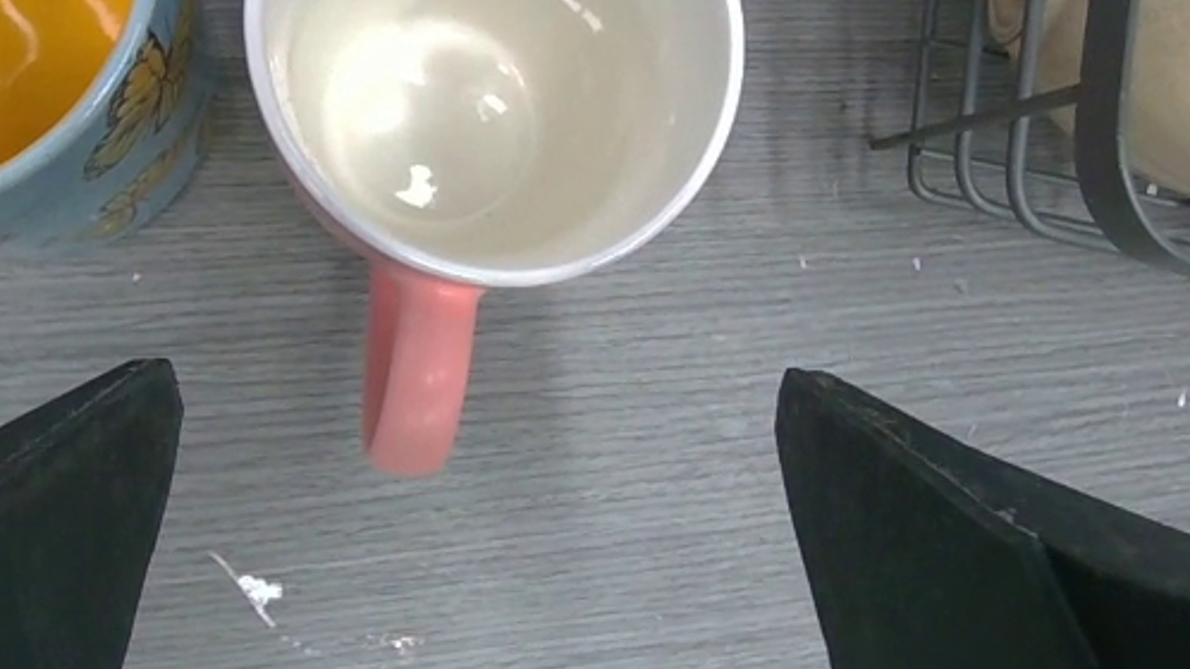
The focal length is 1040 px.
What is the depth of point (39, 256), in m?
0.25
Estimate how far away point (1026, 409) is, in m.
0.29
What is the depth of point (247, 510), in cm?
25.4
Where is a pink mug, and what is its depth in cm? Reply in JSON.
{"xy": [495, 22], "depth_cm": 24.9}
